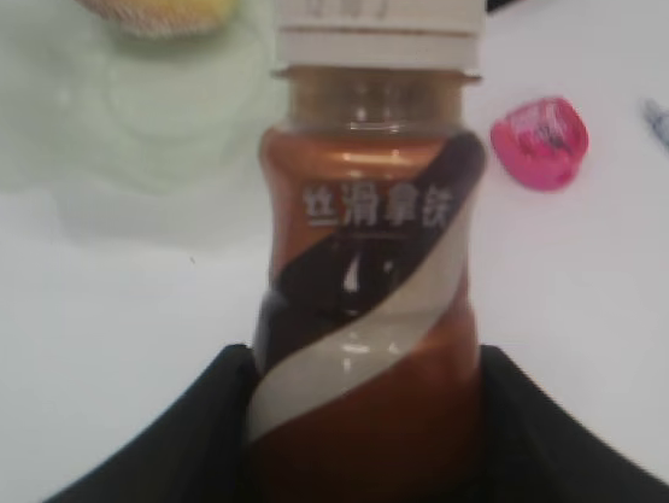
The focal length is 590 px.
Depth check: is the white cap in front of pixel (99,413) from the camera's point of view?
Yes
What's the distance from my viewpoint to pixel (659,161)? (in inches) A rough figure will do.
Close to 11 inches.
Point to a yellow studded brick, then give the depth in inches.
I can't spot any yellow studded brick.
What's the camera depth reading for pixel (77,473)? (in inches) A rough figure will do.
That's 10 inches.
